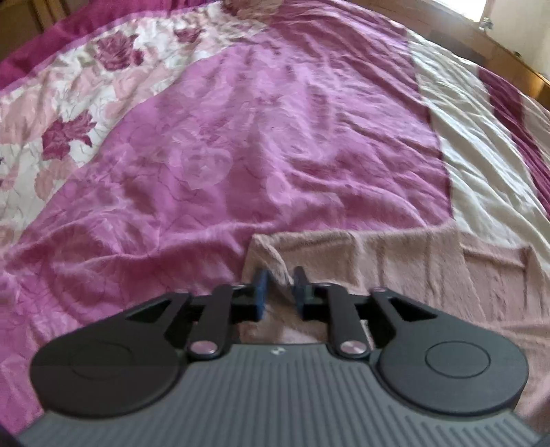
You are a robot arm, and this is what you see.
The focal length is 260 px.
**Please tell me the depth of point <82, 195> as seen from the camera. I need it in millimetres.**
199 millimetres

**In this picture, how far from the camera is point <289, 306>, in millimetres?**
155 millimetres

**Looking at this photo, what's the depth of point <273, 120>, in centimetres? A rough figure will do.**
29 centimetres

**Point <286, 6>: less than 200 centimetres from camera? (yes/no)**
yes

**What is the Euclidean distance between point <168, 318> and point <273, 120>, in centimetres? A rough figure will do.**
26 centimetres

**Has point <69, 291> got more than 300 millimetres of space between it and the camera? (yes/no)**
no

